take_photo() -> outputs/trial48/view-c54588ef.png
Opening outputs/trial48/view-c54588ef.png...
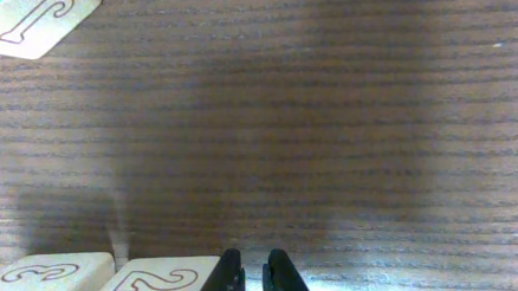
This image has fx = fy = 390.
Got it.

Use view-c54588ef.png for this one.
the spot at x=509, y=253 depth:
10.8 centimeters
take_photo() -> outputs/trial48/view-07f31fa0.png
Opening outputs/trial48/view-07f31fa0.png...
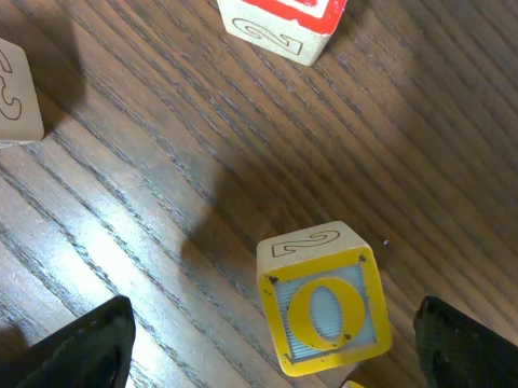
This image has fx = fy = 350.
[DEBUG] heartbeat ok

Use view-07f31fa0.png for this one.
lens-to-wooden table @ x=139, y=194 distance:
11.6 centimeters
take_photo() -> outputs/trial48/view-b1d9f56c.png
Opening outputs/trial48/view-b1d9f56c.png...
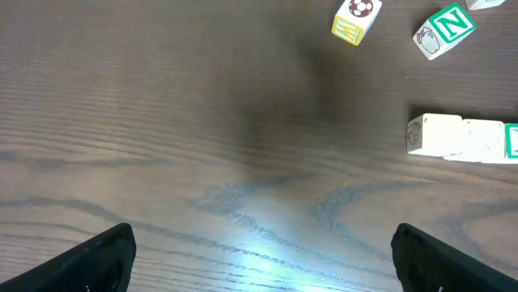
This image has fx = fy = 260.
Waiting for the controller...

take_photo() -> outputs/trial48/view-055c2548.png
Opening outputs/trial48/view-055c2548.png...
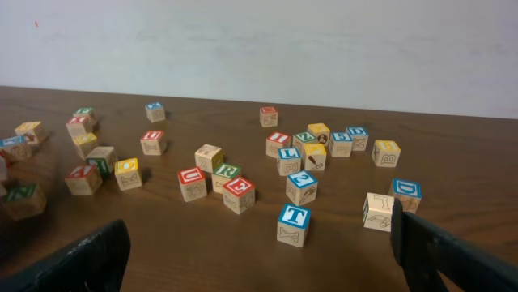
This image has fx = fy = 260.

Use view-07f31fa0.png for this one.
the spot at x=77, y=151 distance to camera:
11.4 centimeters
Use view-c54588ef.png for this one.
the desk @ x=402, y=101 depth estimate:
10.6 centimeters
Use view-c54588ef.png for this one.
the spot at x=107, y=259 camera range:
11.3 centimeters
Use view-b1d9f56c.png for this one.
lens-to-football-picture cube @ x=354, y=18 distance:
23.0 centimeters
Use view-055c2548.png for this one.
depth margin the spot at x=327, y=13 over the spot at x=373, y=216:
21.6 centimeters
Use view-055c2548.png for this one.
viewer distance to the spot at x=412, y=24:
49.5 centimeters
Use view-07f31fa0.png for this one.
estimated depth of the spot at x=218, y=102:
11.2 centimeters
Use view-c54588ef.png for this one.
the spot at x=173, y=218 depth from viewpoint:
11.4 centimeters
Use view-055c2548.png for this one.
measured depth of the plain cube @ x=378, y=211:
29.1 centimeters
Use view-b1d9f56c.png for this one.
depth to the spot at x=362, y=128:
24.6 centimeters
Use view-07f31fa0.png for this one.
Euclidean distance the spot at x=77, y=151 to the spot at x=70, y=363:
6.7 centimeters
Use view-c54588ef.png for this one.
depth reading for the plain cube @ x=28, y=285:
9.5 centimeters
